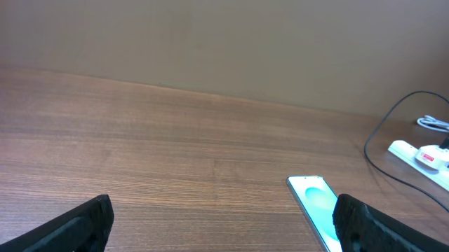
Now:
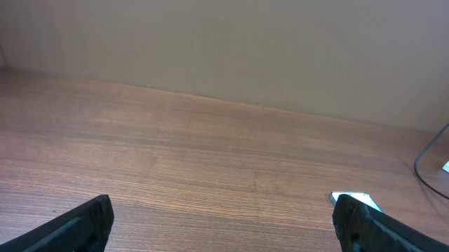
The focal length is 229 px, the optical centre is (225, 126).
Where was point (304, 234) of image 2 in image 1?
[260, 219]
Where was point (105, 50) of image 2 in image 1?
[52, 37]
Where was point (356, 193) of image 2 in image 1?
[310, 176]
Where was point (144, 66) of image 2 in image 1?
[99, 55]
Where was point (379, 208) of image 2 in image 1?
[331, 190]
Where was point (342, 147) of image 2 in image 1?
[301, 134]
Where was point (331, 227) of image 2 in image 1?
[286, 210]
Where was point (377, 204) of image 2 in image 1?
[330, 185]
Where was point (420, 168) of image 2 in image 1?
[369, 150]
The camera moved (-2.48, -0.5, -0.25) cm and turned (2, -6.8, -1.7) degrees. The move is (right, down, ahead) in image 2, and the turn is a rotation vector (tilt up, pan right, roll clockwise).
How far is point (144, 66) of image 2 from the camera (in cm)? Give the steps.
Match in image 1: (99, 55)
Lens distortion: small
Without the rotation = (99, 55) rotated by (-2, 6.8, 1.7) degrees = (135, 64)
Disparity in x = 135 - 144 = -9 px, too small to triangulate
Depth by eye: about 58.2 cm
